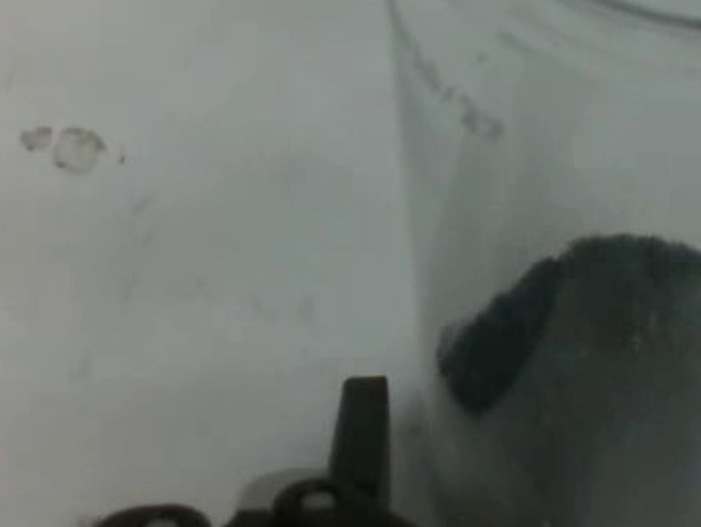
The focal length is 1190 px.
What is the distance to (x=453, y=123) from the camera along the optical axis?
0.285m

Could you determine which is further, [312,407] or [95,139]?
[95,139]

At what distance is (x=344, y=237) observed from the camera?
0.273 m

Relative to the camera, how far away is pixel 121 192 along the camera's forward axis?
284 mm

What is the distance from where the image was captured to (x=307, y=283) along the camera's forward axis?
267 millimetres

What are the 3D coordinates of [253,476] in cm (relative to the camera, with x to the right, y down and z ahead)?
(-1.9, 4.3, 24.6)

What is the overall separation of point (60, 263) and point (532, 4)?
0.414 feet

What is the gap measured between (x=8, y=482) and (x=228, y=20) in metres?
0.126

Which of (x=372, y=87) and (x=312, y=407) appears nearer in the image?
(x=312, y=407)

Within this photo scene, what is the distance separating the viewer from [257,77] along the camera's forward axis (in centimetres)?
29.7

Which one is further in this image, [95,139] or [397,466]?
[95,139]

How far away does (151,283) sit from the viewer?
271 millimetres

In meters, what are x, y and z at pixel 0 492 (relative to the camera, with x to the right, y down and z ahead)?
(-0.069, 0.045, 0.250)

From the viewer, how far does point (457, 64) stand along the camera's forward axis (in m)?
0.292

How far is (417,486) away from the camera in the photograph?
24.2 cm

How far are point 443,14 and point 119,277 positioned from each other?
4.08 inches

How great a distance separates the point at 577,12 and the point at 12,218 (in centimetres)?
14.0

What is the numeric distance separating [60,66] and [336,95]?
70 mm

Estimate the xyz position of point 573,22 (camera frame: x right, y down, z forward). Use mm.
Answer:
(53, -57, 279)

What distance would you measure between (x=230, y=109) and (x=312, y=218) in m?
0.038

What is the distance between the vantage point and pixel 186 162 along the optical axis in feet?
0.939
